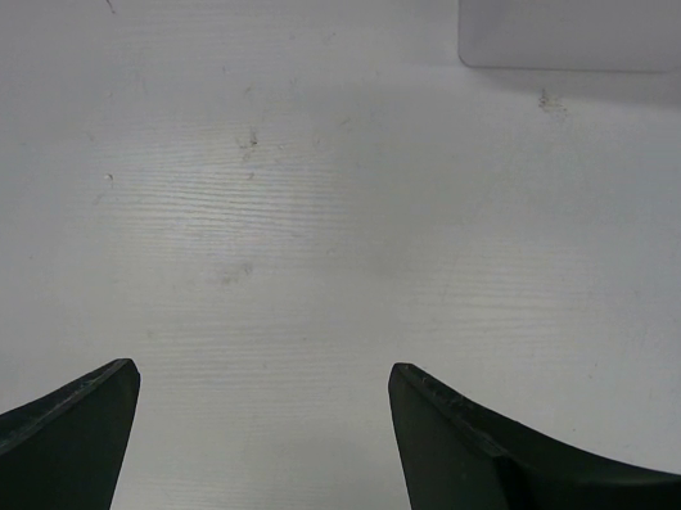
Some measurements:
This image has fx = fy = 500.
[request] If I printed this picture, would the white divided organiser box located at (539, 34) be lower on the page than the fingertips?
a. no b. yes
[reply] a
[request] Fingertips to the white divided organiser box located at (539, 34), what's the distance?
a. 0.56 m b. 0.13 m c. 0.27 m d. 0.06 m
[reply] c
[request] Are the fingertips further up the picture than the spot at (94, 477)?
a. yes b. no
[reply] a
